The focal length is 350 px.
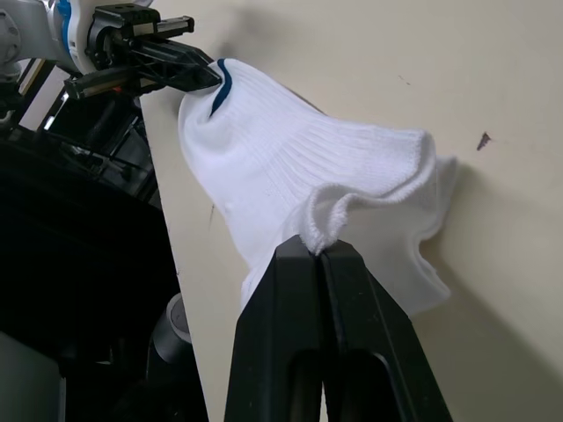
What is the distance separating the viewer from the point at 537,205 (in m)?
0.11

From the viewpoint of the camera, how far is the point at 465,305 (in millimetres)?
107

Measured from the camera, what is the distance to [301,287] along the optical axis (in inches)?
2.67

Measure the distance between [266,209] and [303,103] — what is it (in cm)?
6.4

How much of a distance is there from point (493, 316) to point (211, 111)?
0.646ft

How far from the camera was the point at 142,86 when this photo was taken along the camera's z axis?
0.27 meters

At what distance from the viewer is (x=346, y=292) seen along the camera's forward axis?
0.07 metres

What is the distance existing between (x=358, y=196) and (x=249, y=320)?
52mm

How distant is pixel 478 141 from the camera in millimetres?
123

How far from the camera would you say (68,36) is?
25.4 cm

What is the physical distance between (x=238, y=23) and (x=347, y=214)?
273mm

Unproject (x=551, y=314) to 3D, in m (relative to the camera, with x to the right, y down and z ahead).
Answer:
(0.077, 0.030, 0.097)

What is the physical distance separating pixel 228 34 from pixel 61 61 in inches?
5.68

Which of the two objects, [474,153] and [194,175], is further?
[194,175]

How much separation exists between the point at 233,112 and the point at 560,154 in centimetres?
16.8

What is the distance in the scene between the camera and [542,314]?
0.320 feet

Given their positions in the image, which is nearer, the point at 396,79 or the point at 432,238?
the point at 432,238

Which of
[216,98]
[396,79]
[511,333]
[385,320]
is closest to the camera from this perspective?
[385,320]

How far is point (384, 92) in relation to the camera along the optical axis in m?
0.17

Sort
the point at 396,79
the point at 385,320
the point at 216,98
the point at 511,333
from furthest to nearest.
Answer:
the point at 216,98 > the point at 396,79 > the point at 511,333 > the point at 385,320

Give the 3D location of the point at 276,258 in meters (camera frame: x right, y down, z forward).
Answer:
(-0.001, 0.011, 0.075)

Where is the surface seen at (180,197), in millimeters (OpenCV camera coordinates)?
(-73, -8, 251)

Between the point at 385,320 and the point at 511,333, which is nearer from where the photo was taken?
the point at 385,320
